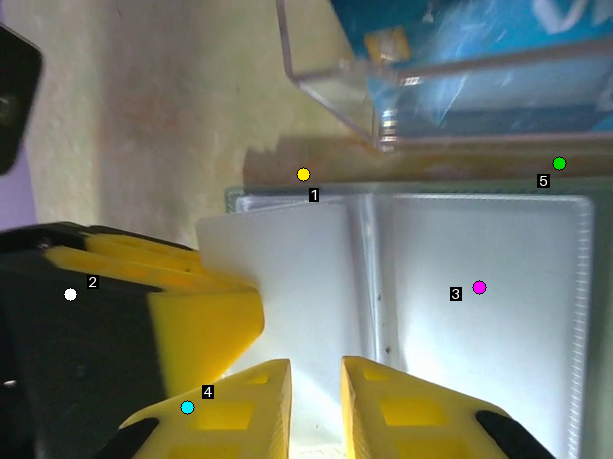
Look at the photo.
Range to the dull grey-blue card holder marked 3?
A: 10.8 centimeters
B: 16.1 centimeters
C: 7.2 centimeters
A
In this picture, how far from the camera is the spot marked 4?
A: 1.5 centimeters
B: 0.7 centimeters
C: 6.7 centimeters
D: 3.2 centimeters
C
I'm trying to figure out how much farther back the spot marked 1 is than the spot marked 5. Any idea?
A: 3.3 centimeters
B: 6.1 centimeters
B
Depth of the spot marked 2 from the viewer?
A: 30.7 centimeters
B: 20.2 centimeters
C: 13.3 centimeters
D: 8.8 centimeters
D
